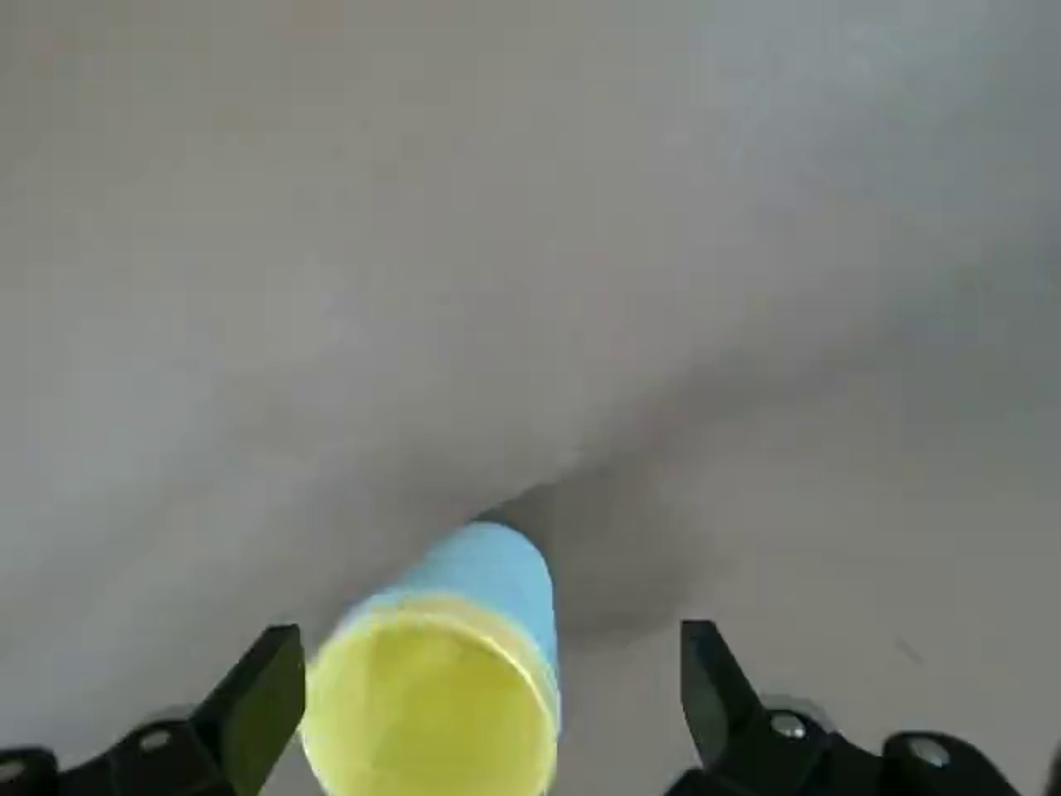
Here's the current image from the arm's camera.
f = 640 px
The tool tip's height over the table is 11.9 cm.
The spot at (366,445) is 0.0 cm above the table.
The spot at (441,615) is 11.2 cm above the table.
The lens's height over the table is 26.0 cm.
